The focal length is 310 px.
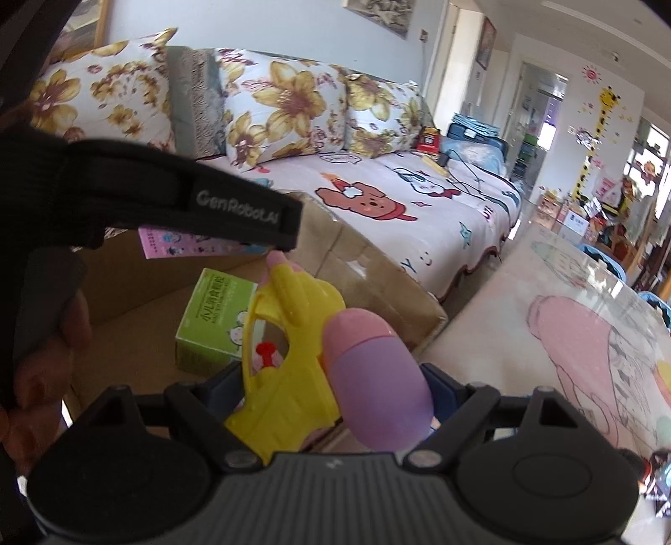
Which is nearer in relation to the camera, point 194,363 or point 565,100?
point 194,363

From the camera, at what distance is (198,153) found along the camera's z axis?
0.77 m

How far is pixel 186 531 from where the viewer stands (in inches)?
1.41

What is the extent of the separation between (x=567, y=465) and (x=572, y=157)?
161.96 inches

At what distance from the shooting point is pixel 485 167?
4.753ft

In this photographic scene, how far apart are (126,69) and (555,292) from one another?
94.9 centimetres

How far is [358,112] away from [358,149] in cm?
15.0

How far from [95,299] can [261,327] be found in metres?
0.18

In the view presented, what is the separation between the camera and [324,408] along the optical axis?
10.8 centimetres

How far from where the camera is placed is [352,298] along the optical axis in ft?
1.06

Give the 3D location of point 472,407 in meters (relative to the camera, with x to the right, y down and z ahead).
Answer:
(0.037, 0.030, 0.075)

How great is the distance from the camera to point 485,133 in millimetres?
1487

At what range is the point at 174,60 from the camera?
586 mm

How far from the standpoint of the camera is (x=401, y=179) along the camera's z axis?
3.394ft

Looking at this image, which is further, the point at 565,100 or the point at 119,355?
the point at 565,100

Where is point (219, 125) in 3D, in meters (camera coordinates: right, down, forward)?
(-0.336, -0.503, 0.781)

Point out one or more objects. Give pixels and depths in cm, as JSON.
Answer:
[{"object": "purple oval tank", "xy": [336, 356], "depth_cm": 11.4}, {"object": "green carton-bound box", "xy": [212, 327], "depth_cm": 22.3}]

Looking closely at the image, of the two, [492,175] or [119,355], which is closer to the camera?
[119,355]
